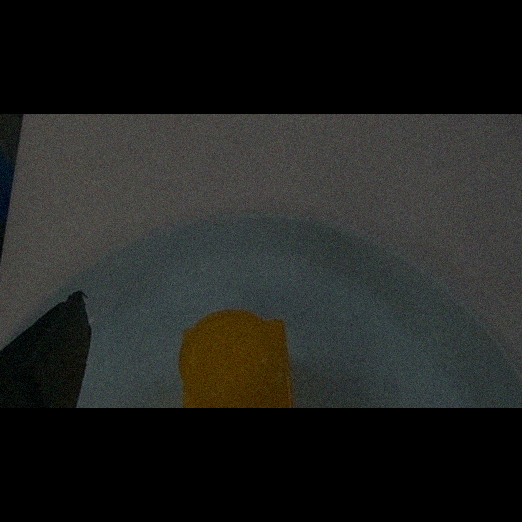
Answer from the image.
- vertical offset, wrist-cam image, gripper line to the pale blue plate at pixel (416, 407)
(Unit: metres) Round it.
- 0.08m down.
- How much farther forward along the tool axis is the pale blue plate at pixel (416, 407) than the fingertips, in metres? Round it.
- 0.05m.
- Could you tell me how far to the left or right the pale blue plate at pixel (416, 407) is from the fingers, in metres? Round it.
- 0.04m right.
